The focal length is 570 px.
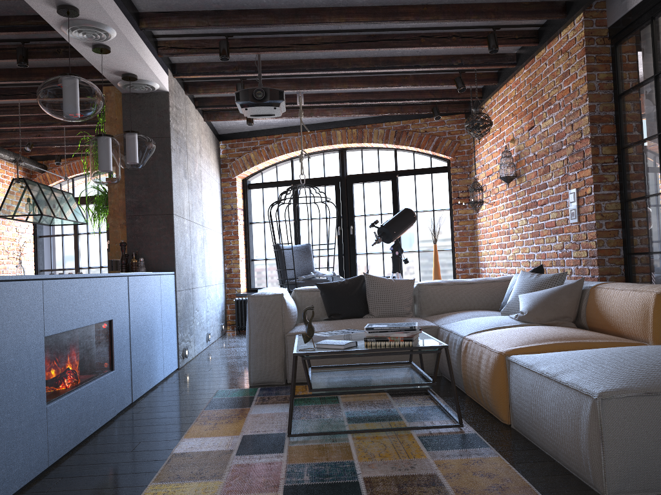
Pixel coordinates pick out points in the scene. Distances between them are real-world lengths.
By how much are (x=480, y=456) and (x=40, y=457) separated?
5.99 ft

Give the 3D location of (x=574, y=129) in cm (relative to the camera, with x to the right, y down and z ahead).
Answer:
(185, -92, 432)

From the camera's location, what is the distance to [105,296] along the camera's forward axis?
3232mm

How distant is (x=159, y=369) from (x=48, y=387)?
1.80 metres

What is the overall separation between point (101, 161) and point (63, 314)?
1510 millimetres

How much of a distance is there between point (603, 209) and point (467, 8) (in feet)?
5.84

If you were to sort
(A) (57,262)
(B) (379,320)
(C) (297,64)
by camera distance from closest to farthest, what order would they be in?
(B) (379,320)
(C) (297,64)
(A) (57,262)

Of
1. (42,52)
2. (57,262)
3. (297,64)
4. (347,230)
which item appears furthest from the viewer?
(57,262)

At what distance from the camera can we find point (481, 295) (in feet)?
15.8

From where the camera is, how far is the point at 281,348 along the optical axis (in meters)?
4.08

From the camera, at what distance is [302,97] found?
20.5 feet

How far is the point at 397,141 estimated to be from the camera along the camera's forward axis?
7268 mm

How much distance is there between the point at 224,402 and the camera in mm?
3548

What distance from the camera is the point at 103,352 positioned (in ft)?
10.5

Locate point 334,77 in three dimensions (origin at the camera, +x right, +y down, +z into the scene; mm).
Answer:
(36, -1744, 5745)

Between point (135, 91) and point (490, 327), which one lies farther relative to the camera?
point (135, 91)

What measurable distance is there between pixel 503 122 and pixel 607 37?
1735mm

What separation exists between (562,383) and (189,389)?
2687 millimetres

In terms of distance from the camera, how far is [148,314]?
407 centimetres

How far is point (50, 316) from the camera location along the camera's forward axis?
253 cm

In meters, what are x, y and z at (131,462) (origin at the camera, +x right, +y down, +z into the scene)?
(-0.87, 0.93, 2.51)

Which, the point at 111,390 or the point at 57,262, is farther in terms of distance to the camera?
the point at 57,262

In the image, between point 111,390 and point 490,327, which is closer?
point 111,390
